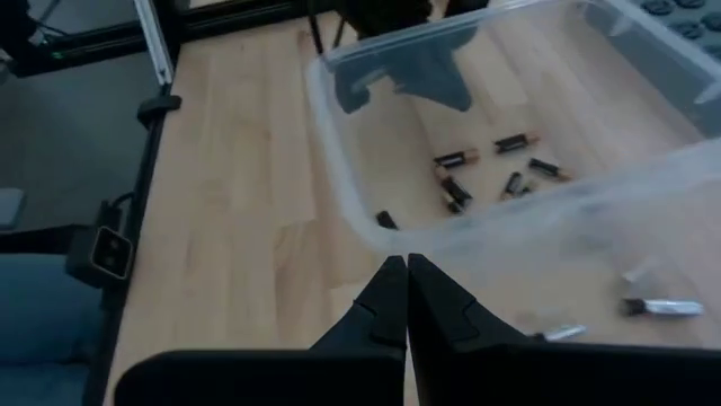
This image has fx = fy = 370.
**Let me know the depth of the point at (309,344). I need it in m. Digits only.**
0.306

**how far away is the point at (50,98) from the point at (309,344)
I need it in m. Digits only.**
2.521

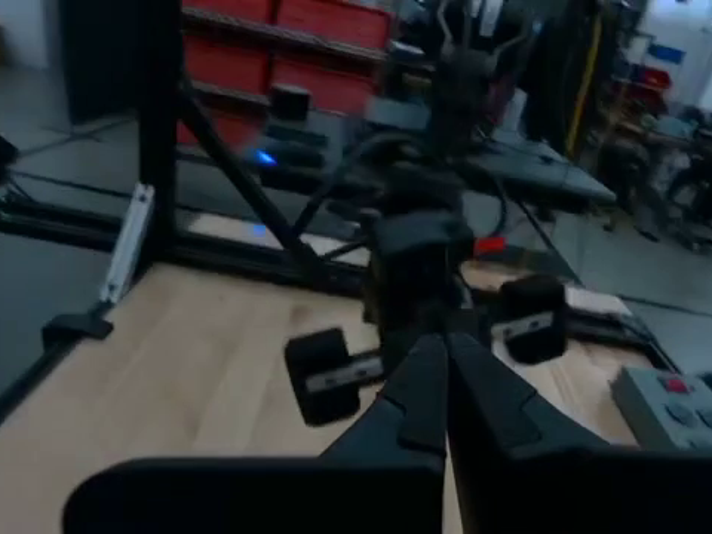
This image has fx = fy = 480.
**Let me know the depth of the point at (285,279). I need it in m. Digits only.**
0.666

**how far away is the point at (103,174) from the point at (270,445)
I need it in m. Digits only.**
2.893

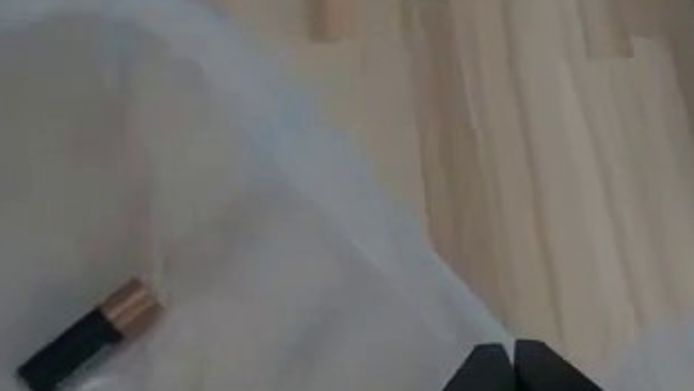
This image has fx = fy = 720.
**Let me know the depth of the point at (112,123). I need it in m. Digits only.**
0.285

**how far away is the point at (690,16) from the point at (615,358)
I need it in m. Digits only.**
0.187

